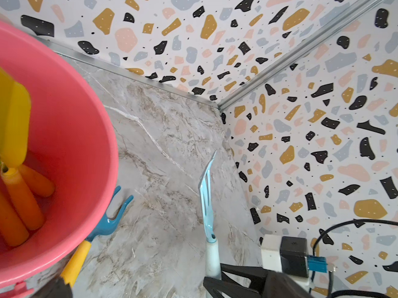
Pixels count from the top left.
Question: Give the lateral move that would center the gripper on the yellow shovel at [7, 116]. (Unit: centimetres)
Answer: left by 14

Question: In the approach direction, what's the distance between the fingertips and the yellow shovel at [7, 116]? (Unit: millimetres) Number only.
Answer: 119

